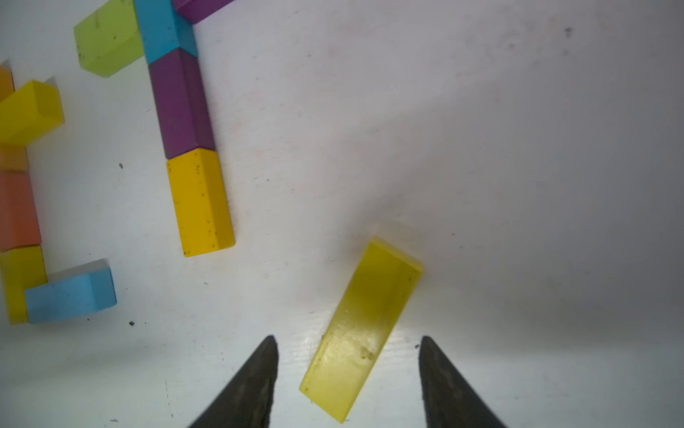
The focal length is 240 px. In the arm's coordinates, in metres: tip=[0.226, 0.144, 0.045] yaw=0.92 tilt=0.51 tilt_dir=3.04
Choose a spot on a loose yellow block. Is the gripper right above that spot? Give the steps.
Loose yellow block: pixel (381, 288)
Where the gripper would land: (360, 317)
Offset right in the picture: about 0.010 m
Offset up in the picture: about 0.014 m
Picture right, in the arm's axes = (cos(yaw), sin(yaw)) = (cos(0.92), sin(0.92)) = (0.606, 0.796)
Picture up, in the arm's axes = (-sin(yaw), cos(yaw)) = (-0.796, 0.606)
Move = offset right * picture right + offset up * picture up = 0.010 * (0.606, 0.796) + 0.014 * (-0.796, 0.606) = (-0.005, 0.016) m
Target = tip + move = (0.226, 0.144) + (-0.005, 0.016) = (0.221, 0.160) m
Length of the move = sqrt((-0.005)^2 + 0.016^2) = 0.017 m
Lined up (within 0.02 m)? 0.017 < 0.02, so yes
